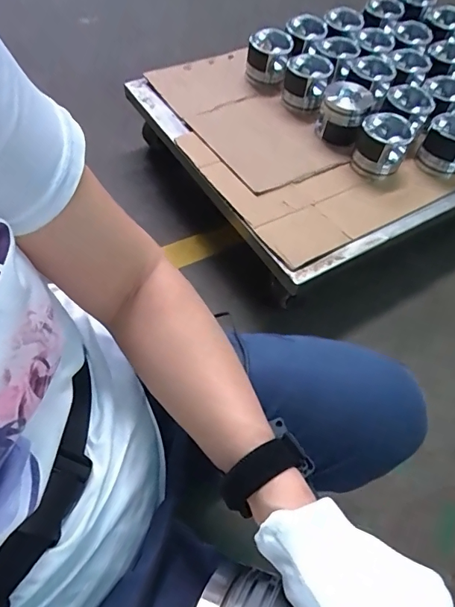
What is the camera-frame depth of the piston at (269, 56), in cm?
106.9
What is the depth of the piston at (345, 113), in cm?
100.9
